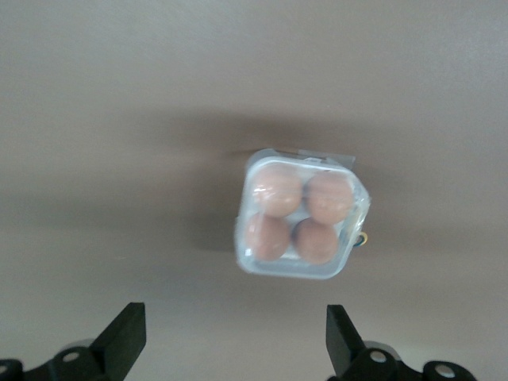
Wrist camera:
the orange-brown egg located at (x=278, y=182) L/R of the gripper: Right
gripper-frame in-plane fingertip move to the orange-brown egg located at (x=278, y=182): 2.8 cm right / 6.3 cm up
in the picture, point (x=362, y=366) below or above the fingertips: Below
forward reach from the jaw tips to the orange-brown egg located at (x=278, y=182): 9.3 cm
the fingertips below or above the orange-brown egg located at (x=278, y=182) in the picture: Below
